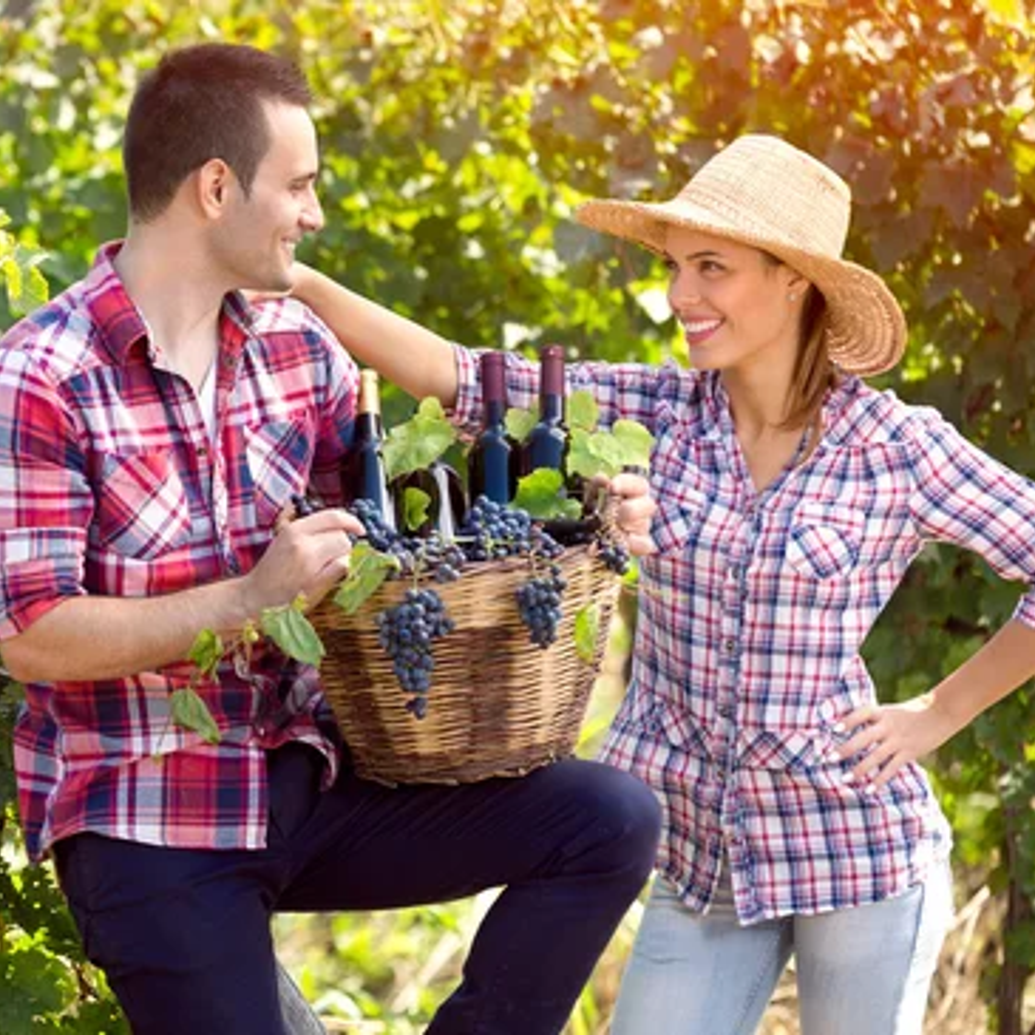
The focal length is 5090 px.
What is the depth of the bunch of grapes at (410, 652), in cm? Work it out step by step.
Endpoints: (382, 611), (424, 716)
Real span ≈ 10.7 cm
Span in the image = √((424 − 382)² + (716 − 611)²) = 113 px
Depth = focal length × real span / span in the image = 5090 × 10.7 / 113 = 482.0 cm
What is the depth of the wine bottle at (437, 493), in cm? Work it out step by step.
Endpoints: (443, 461), (443, 540)
Real span ≈ 8.1 cm
Span in the image = 540 − 461 = 79 px
Depth = focal length × real span / span in the image = 5090 × 8.1 / 79 = 521.9 cm
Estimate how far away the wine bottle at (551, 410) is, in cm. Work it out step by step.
Endpoints: (555, 344), (542, 469)
Real span ≈ 13.3 cm
Span in the image = √((555 − 542)² + (469 − 344)²) = 126 px
Depth = focal length × real span / span in the image = 5090 × 13.3 / 126 = 537.3 cm
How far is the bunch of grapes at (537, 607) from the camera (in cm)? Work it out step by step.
Endpoints: (550, 566), (541, 647)
Real span ≈ 7.8 cm
Span in the image = √((550 − 541)² + (647 − 566)²) = 81 px
Depth = focal length × real span / span in the image = 5090 × 7.8 / 81 = 490.1 cm
